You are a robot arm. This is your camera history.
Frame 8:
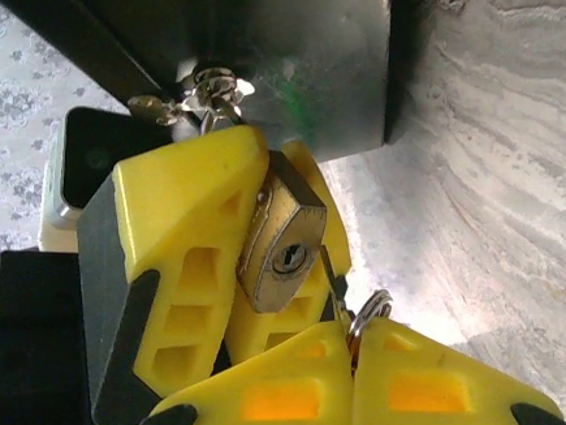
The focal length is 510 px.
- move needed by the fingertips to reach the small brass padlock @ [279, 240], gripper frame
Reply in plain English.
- The gripper-frame move from the fingertips to the small brass padlock @ [279, 240] is 16 mm left, 9 mm up and 22 mm forward.
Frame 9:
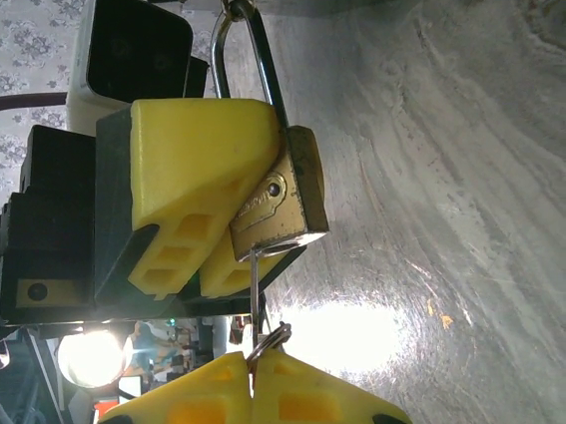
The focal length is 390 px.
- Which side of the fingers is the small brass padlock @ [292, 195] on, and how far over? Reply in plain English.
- The sideways correction needed to align the end effector with the small brass padlock @ [292, 195] is 9 mm right.
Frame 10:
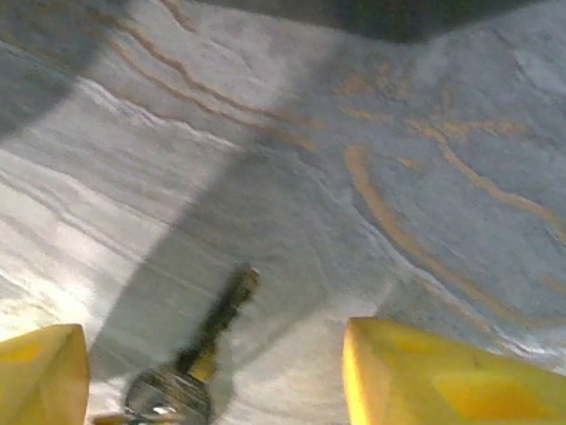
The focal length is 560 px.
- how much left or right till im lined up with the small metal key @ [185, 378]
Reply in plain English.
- The off-center distance of the small metal key @ [185, 378] from the gripper centerline is 5 mm left.
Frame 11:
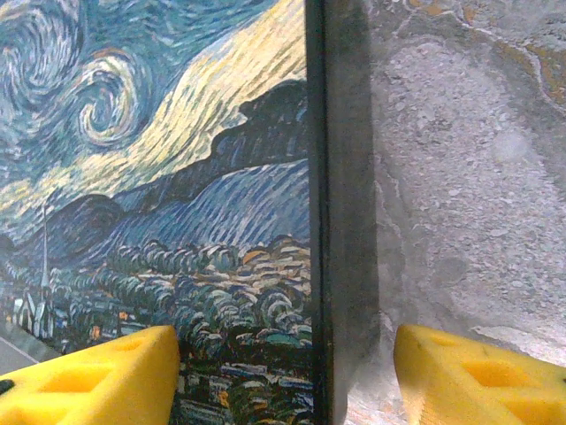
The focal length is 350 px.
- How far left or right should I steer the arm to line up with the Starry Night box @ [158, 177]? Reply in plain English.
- To be in line with the Starry Night box @ [158, 177], the fingertips should slide 38 mm left.
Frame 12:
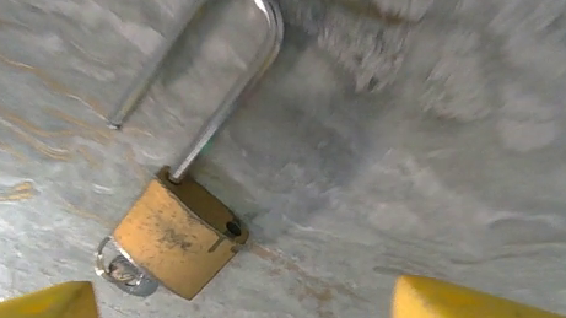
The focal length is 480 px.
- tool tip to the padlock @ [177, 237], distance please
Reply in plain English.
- The padlock @ [177, 237] sits 37 mm from the gripper's fingertips.
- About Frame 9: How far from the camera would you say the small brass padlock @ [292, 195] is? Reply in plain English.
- Measured from the camera, the small brass padlock @ [292, 195] is 89 mm away.
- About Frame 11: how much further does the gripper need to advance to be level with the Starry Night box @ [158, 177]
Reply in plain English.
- The Starry Night box @ [158, 177] lies ahead of the gripper tips, along the gripper axis, by 28 mm.
